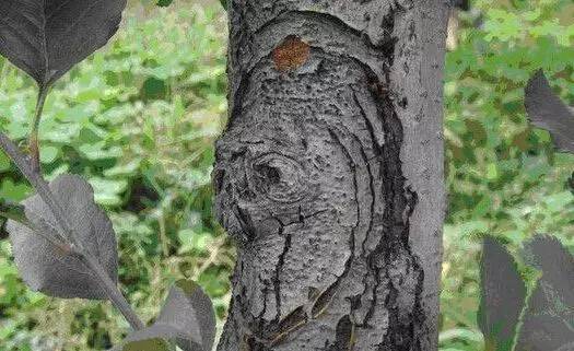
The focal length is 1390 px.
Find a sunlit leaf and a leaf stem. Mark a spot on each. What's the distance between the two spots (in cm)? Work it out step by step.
Sunlit leaf: at (55, 252), depth ≈ 51.4 cm
Leaf stem: at (36, 127), depth ≈ 48.5 cm
Offset in the image plane ≈ 4.5 cm
Depth offset = 51.4 - 48.5 = 2.9 cm
Distance = √(offset in the image plane² + depth offset²) = √(4.5² + 2.9²) = 5.4 cm
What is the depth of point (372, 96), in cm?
50.9
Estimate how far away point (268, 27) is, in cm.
51.2
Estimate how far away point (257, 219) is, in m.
0.516
